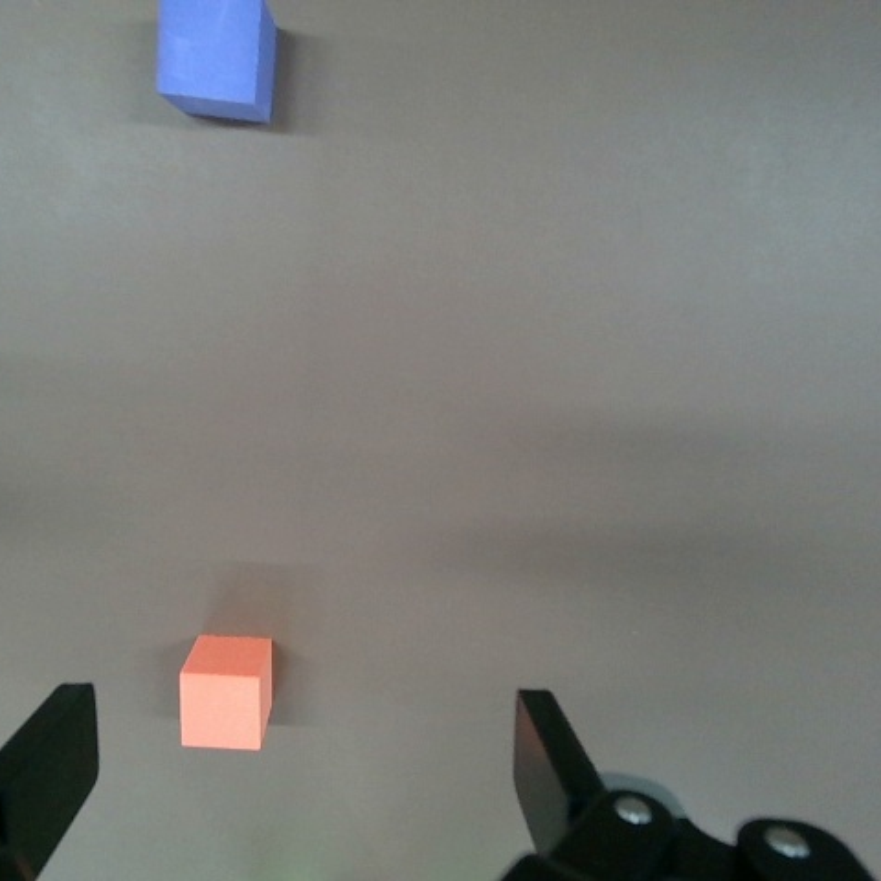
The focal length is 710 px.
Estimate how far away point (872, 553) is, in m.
0.550
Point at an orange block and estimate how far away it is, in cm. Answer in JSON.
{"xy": [224, 691], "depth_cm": 53.1}
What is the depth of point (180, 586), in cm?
57.1
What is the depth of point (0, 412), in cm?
53.7
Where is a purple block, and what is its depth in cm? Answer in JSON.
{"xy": [211, 57], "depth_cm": 41.4}
